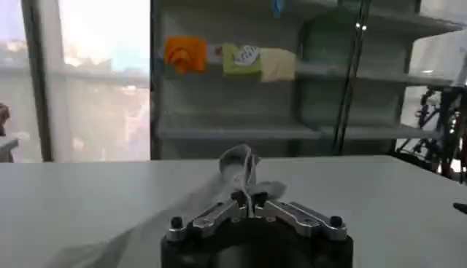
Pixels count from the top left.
what depth is the cloth located at [185, 49] at

106.0 cm

To pick up the cloth located at [185, 49], how wide is it across?

18.0 cm

